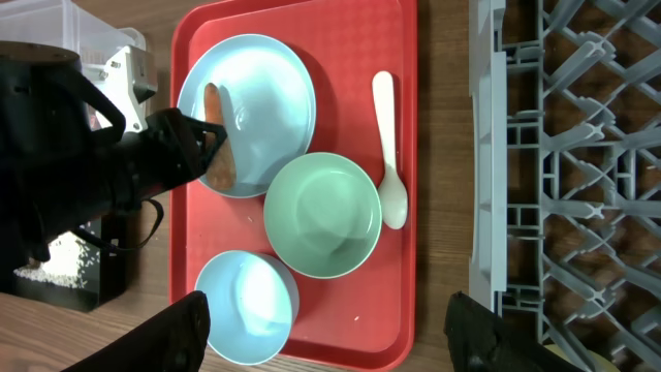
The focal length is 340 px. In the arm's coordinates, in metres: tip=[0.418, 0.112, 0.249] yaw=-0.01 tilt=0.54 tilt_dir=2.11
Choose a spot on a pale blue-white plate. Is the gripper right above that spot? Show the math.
Pale blue-white plate: pixel (255, 70)
Where the gripper would land: (404, 227)
Error right in the picture ≈ -0.173 m
Error up in the picture ≈ 0.178 m
Picture right, in the arm's axes = (cos(yaw), sin(yaw)) = (cos(-0.01), sin(-0.01)) = (1.000, -0.010)
Picture up, in the arm's axes = (-sin(yaw), cos(yaw)) = (0.010, 1.000)
Move = error right · picture right + error up · picture up = -0.173 · (1.000, -0.010) + 0.178 · (0.010, 1.000) = (-0.171, 0.180) m
New position = tip + move = (0.418, 0.112) + (-0.171, 0.180) = (0.247, 0.292) m
Distance to move = √((-0.171)² + 0.180²) = 0.248 m
Lined up (within 0.02 m)? 0.248 ≥ 0.02, so no
